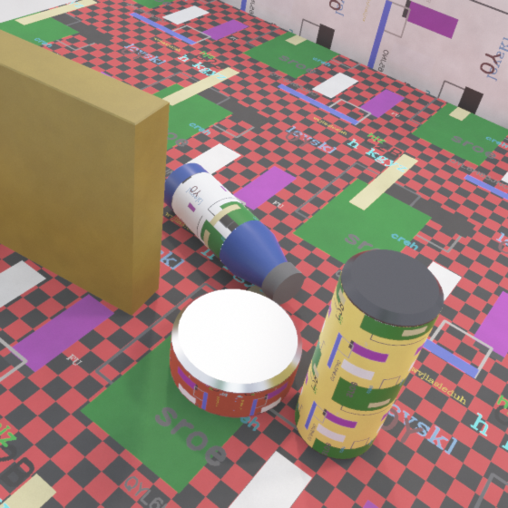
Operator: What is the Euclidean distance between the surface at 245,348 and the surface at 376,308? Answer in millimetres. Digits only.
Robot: 120
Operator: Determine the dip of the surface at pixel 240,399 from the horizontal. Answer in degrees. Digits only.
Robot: 90
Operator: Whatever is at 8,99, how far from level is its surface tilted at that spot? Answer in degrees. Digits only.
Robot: 90
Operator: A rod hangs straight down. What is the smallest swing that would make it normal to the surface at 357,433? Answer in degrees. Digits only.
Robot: 90
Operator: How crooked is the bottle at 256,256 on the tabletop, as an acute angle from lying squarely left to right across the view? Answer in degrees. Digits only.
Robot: 52
